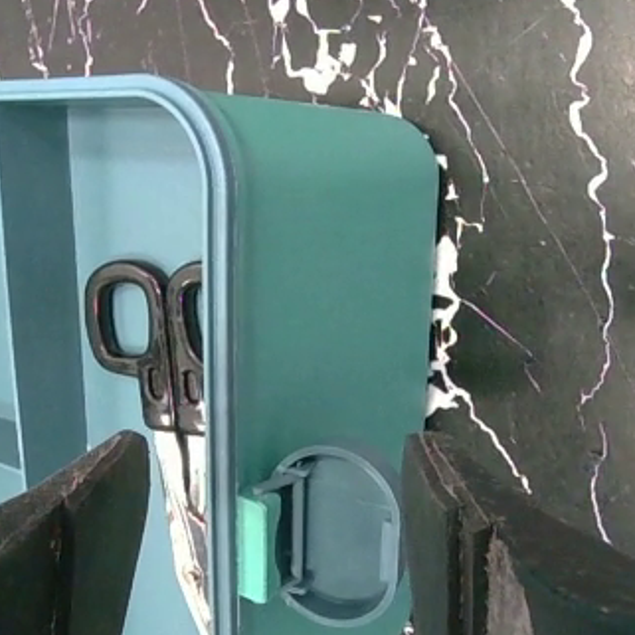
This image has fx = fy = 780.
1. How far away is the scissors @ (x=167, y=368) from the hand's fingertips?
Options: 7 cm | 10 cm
7 cm
